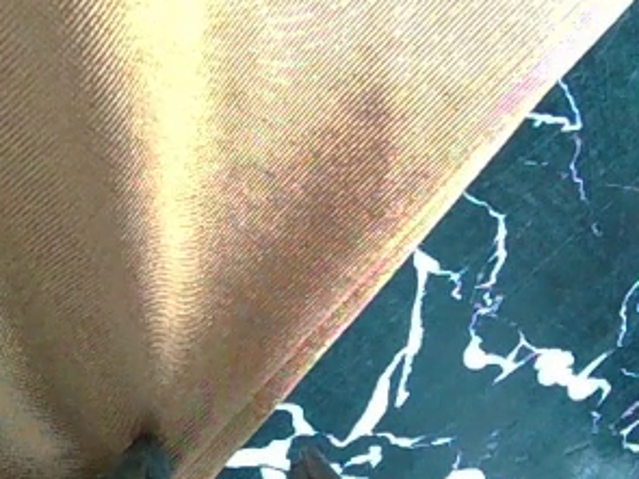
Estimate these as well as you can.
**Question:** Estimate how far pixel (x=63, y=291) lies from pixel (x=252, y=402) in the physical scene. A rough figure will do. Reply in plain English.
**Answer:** Straight-line distance, pixel (x=252, y=402) to pixel (x=63, y=291): 43 mm.

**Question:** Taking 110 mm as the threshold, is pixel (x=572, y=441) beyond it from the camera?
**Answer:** yes

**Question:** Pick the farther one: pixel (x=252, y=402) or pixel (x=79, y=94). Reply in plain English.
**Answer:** Between pixel (x=252, y=402) and pixel (x=79, y=94), the object deeper in the scene is pixel (x=252, y=402).

